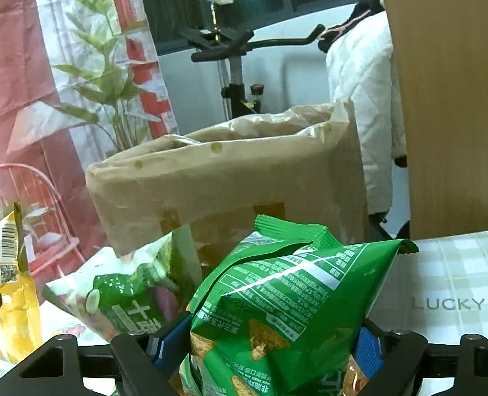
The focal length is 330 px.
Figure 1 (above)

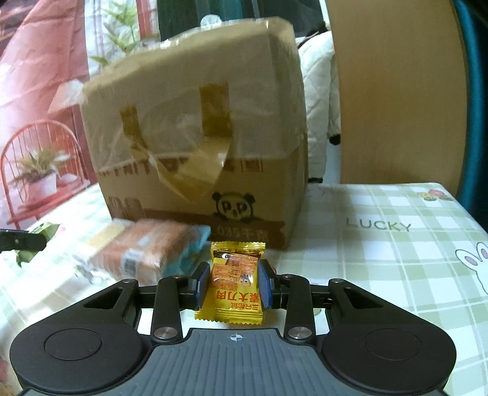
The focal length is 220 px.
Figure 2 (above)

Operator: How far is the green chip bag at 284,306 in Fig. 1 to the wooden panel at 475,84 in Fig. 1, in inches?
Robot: roughly 21.1 inches
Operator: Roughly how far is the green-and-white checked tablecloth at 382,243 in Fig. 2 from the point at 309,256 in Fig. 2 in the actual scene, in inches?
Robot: roughly 3.5 inches
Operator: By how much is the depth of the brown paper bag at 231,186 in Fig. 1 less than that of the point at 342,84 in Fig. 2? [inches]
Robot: 5.8 inches
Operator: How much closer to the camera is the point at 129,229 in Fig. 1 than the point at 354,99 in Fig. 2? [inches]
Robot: 2.6 inches
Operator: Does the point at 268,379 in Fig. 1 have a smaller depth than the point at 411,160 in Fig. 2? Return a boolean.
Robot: true
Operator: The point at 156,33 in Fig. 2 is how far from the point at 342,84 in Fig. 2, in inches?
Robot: roughly 40.0 inches
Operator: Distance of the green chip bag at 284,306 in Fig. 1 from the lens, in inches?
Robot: roughly 4.0 inches
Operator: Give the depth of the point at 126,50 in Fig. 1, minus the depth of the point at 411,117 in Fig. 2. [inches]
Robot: 28.4 inches
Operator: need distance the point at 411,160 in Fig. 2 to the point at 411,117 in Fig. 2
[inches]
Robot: roughly 3.8 inches
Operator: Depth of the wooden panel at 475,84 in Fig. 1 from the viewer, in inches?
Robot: roughly 16.6 inches
